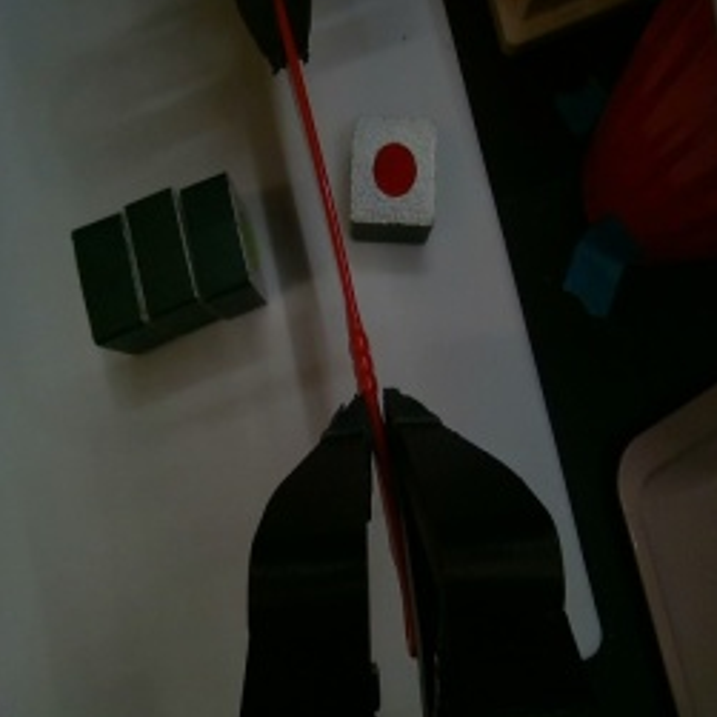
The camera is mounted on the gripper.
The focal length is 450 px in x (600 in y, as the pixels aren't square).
Can you measure the point at 404,249 to the point at 361,107?
A) 0.051m
B) 0.107m
-> A)
What distance separates the point at 41,252 from the camera?
A) 0.192m
B) 0.350m
-> A)
Along the viewing direction, how far away is the point at 361,107?
A) 0.046m
B) 0.196m
C) 0.023m
D) 0.096m
-> B)
closest to cam between the point at 652,201 and the point at 404,249?
A) the point at 652,201
B) the point at 404,249
-> A)
Distance, the point at 78,698 to the point at 555,458?
A) 0.211m
B) 0.305m
-> A)
